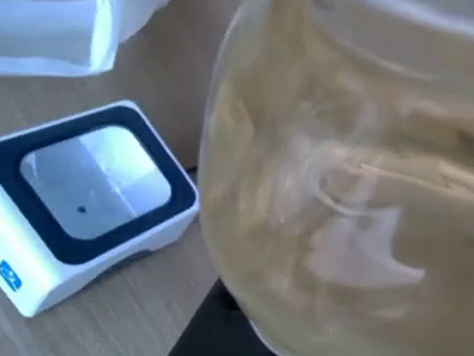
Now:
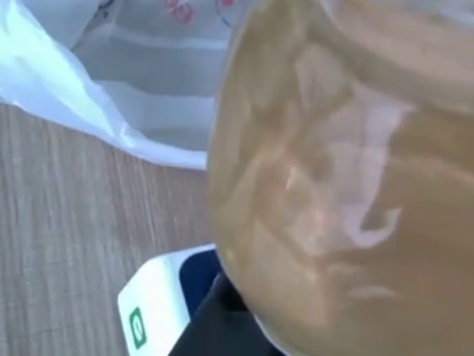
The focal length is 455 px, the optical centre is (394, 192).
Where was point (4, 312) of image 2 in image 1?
out of view
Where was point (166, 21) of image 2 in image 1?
out of view
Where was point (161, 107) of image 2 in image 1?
out of view
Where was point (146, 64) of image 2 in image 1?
out of view
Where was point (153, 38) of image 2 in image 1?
out of view
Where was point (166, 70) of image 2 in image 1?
out of view
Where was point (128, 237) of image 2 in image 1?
out of view
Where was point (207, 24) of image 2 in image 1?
out of view
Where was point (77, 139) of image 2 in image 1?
out of view
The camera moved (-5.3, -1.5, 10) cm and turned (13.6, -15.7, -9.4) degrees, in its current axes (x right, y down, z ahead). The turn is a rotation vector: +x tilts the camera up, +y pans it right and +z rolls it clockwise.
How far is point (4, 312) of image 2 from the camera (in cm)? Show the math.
Same point in image 1: out of view, so can't triangulate
Estimated depth ≈ 20.2 cm
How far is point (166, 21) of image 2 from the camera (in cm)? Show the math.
Same point in image 1: out of view, so can't triangulate
Estimated depth ≈ 33.5 cm
